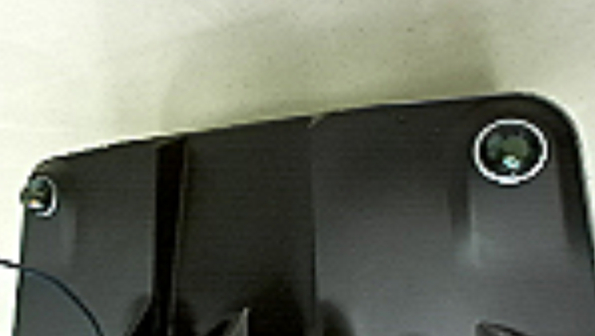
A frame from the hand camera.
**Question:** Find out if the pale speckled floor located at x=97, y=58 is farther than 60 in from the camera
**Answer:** No

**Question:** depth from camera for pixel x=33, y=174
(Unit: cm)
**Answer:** 48.7 cm

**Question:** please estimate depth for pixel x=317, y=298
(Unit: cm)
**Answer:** 33.5 cm

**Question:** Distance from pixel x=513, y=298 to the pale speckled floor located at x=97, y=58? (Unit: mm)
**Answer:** 895 mm

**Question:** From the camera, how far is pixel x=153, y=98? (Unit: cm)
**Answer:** 77.2 cm

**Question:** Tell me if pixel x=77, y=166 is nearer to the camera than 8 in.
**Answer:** No

